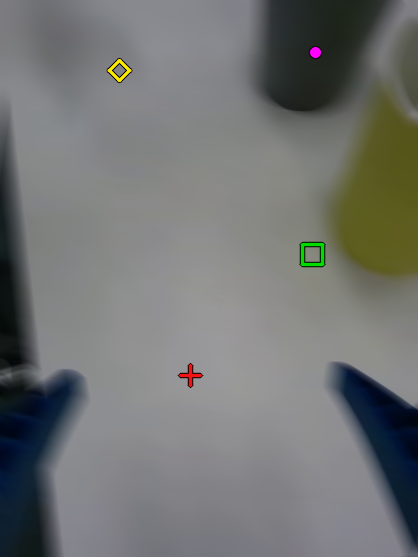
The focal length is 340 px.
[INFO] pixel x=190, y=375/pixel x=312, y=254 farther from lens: Pixel x=312, y=254.
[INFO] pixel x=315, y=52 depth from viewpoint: 452 mm.
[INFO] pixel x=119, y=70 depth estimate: 585 mm.
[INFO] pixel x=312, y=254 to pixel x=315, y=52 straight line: 270 mm.
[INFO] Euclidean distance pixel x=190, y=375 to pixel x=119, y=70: 527 mm.
